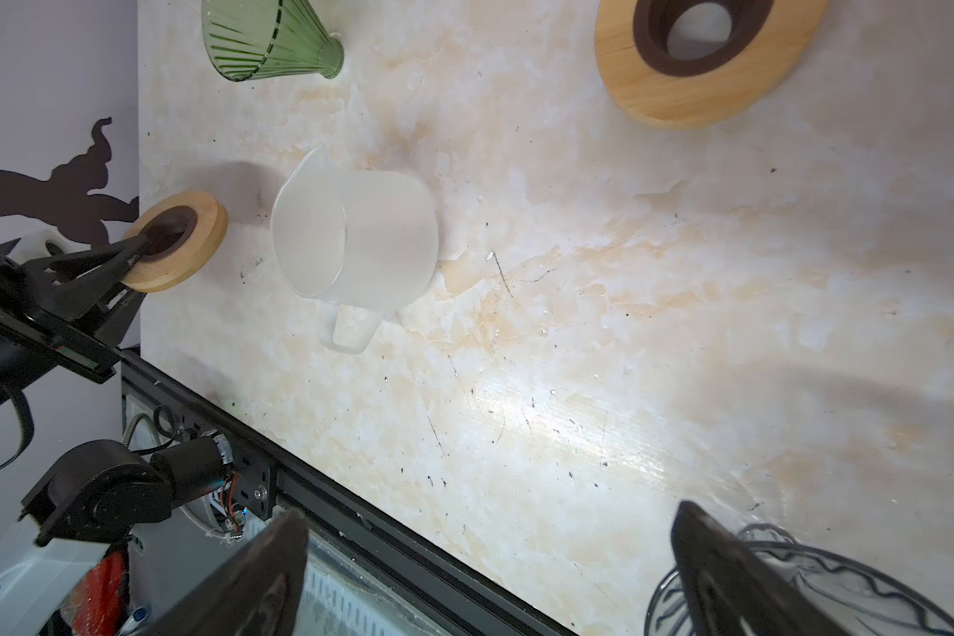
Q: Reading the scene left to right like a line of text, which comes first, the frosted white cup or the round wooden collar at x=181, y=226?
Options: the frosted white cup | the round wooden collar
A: the round wooden collar
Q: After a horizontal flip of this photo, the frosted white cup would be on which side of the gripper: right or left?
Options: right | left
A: right
